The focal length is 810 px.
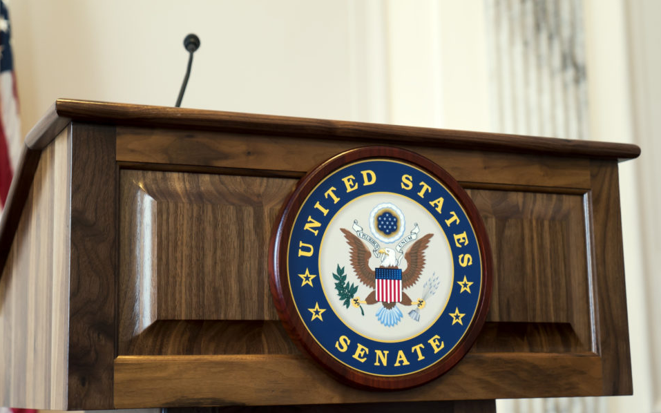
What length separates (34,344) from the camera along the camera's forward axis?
125 centimetres

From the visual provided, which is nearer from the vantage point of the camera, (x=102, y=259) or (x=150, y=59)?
(x=102, y=259)

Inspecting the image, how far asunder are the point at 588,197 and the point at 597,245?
9 centimetres

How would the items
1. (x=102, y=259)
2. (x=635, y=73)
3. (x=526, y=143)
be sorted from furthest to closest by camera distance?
(x=635, y=73)
(x=526, y=143)
(x=102, y=259)

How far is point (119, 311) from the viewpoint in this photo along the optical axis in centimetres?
110

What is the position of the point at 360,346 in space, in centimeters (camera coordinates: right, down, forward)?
(4, 20, 119)

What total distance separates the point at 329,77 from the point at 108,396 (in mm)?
2401

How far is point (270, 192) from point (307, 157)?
81 mm

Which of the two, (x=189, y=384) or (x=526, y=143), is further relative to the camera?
(x=526, y=143)

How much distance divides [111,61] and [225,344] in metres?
2.05

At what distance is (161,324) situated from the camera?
1.12 meters

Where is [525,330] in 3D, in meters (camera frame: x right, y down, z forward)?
(0.32, 0.21, 1.36)

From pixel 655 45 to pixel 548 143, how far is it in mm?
2428

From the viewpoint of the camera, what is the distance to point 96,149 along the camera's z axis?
1.11 m

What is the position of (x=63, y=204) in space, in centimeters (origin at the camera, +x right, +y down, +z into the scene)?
(-37, 0, 112)

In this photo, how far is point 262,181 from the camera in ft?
3.95

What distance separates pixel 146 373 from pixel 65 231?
8.8 inches

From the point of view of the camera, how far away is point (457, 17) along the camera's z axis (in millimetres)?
3379

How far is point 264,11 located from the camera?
324 cm

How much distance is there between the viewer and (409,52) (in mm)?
3433

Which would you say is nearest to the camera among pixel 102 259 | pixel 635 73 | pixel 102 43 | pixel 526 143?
pixel 102 259

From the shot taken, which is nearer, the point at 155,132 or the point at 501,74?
the point at 155,132

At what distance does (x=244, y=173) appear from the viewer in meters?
1.19
